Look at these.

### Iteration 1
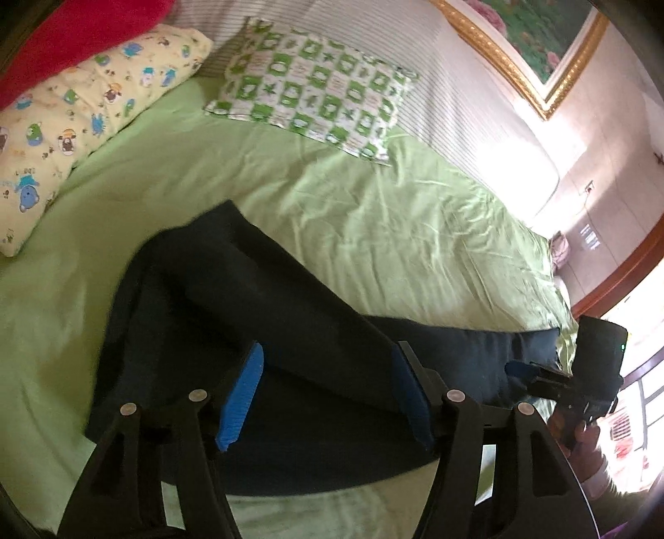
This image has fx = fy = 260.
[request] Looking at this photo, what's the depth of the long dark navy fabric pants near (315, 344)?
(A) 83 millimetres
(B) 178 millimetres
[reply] B
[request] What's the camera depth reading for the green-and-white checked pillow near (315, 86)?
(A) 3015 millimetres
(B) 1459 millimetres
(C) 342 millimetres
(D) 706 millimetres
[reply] C
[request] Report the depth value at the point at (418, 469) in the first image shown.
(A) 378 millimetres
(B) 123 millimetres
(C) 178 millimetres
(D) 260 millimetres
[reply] C
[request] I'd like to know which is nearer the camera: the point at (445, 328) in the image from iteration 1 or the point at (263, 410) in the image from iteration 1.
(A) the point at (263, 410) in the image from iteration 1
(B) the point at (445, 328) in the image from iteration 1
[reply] A

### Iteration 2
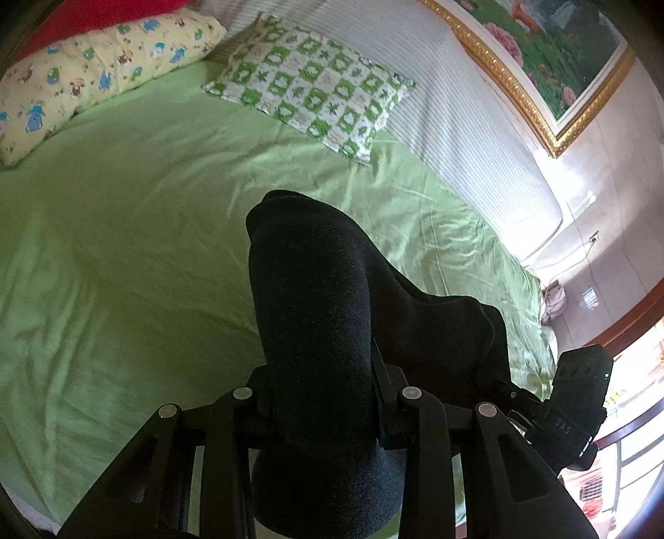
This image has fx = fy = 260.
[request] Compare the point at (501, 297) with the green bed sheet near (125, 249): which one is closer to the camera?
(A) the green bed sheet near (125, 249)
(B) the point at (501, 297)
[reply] A
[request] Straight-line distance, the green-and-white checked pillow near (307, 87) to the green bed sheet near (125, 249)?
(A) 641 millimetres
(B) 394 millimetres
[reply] B
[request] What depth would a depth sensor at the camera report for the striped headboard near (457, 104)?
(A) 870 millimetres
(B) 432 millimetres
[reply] B
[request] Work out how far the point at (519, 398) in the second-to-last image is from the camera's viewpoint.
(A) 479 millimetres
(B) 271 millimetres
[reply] B
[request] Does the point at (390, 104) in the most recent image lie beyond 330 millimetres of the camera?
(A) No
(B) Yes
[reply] B
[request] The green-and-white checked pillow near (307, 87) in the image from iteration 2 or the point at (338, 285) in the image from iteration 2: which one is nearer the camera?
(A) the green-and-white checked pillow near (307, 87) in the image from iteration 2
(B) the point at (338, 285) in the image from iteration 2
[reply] B
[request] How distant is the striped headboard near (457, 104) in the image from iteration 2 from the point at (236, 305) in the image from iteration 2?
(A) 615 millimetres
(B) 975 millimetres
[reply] A
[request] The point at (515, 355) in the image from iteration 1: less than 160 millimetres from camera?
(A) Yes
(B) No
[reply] B
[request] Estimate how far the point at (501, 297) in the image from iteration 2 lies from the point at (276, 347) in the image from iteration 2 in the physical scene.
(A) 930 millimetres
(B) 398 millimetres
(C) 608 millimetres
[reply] C
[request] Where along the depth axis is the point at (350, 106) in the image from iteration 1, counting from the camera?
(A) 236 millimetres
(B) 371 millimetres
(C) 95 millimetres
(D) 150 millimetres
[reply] B
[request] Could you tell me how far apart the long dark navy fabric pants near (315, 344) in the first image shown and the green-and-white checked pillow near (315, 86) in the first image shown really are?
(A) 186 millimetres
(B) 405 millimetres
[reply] B
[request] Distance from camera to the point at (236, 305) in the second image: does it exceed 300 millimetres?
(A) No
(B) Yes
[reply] A
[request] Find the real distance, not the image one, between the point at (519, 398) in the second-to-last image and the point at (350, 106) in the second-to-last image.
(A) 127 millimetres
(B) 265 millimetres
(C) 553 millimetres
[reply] C
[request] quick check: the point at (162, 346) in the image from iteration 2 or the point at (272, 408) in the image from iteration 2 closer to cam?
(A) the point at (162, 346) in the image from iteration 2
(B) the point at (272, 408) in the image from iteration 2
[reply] B
